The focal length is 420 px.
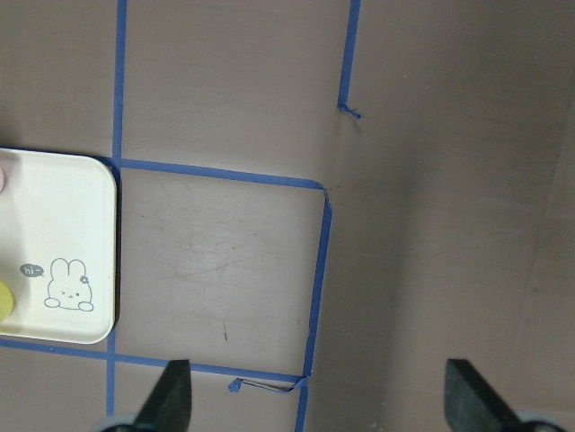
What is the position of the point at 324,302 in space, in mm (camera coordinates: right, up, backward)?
(41, -99, -485)

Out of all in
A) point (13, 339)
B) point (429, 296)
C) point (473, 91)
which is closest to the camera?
point (473, 91)

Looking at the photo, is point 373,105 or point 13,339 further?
point 13,339

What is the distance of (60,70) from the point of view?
1.462 ft

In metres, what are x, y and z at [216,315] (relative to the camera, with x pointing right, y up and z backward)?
(-0.087, -0.116, -0.493)

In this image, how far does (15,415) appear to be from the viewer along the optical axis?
1.741 feet

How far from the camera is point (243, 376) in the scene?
1.664ft

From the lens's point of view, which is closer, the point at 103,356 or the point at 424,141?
the point at 424,141

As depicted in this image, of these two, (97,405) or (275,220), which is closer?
(275,220)

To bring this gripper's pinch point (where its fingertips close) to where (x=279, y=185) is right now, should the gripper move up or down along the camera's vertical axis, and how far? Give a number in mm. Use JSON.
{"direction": "up", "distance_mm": 93}

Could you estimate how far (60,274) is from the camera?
489 millimetres

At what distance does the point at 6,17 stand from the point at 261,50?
27.2 cm

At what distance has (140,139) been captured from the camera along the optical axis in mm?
457

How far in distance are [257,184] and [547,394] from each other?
1.400 ft

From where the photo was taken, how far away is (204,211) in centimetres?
47.0

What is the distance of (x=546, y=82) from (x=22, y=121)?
562 millimetres

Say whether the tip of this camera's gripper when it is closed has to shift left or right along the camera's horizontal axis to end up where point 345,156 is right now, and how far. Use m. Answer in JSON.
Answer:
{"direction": "right", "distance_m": 0.048}

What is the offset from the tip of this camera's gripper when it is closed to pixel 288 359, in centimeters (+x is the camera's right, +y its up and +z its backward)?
(-1.4, -11.3, -34.0)

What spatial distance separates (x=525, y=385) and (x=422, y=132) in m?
0.33

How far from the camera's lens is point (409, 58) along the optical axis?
1.412 ft

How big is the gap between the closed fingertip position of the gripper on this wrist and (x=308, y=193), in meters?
0.31

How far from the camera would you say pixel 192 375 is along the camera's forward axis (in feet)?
1.67

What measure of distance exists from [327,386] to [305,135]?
0.984 ft

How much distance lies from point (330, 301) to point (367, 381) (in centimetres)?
11.1

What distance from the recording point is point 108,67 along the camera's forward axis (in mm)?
443

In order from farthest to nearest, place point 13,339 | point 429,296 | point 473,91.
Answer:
point 13,339
point 429,296
point 473,91

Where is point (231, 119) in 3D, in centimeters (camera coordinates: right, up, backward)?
(-6.3, 10.6, -44.9)
